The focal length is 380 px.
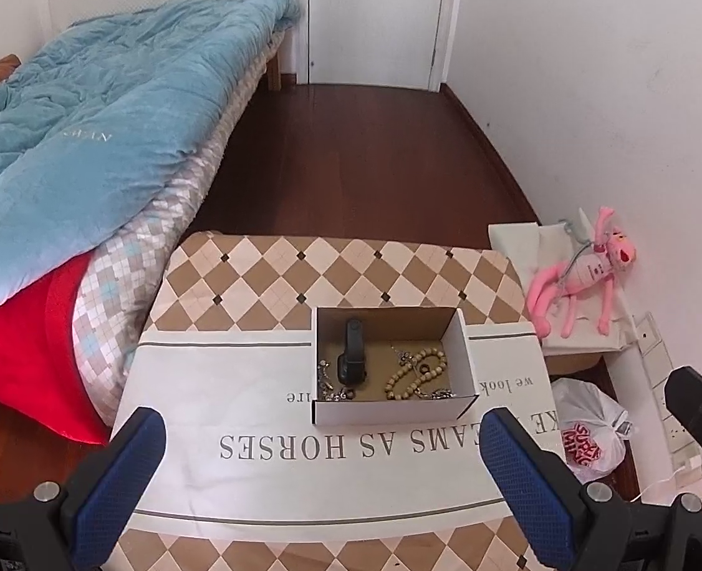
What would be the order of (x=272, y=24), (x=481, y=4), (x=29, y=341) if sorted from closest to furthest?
(x=29, y=341), (x=272, y=24), (x=481, y=4)

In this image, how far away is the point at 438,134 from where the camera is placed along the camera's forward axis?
1.901 m

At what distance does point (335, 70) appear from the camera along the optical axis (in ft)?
7.233

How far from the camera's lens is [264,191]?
56.75 inches

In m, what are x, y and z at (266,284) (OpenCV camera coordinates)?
(-0.124, -0.002, 0.557)

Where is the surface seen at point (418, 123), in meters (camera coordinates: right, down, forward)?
(0.381, -0.892, 1.963)

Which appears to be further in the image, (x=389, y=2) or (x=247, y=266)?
(x=389, y=2)

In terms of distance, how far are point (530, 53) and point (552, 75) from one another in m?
0.204

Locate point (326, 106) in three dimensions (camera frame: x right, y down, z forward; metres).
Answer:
(-0.122, -1.027, 2.027)

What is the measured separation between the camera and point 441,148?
5.913 ft

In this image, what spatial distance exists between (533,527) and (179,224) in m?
0.724

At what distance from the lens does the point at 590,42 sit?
85.9 centimetres

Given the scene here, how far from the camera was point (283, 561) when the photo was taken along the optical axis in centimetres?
31.8

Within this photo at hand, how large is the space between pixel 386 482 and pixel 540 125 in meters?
1.405

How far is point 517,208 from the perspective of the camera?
150.8cm

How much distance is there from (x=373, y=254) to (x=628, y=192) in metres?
0.799

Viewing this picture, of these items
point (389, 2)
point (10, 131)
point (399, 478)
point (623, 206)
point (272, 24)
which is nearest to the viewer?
point (399, 478)

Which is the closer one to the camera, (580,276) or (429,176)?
(580,276)

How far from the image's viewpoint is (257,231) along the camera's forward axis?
1.288m

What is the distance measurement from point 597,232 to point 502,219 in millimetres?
603

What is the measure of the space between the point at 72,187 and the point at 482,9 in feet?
6.740

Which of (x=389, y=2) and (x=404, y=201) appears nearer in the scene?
(x=404, y=201)

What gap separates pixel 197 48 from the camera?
34.14 inches
